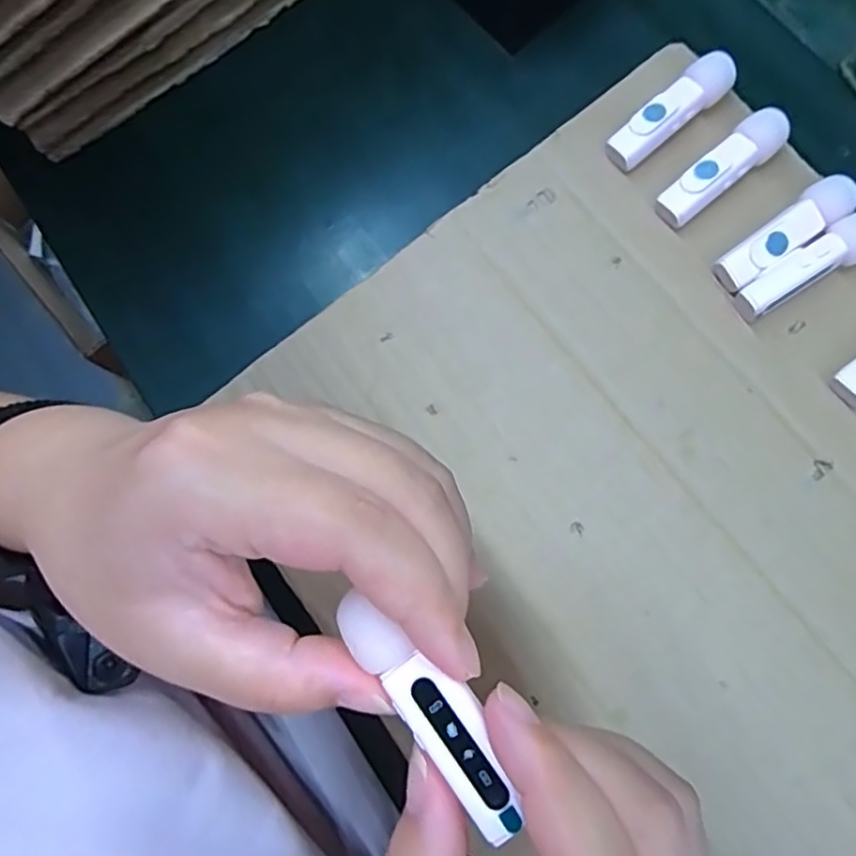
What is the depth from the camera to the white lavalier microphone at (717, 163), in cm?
28.3
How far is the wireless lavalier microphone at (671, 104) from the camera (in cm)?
28.9
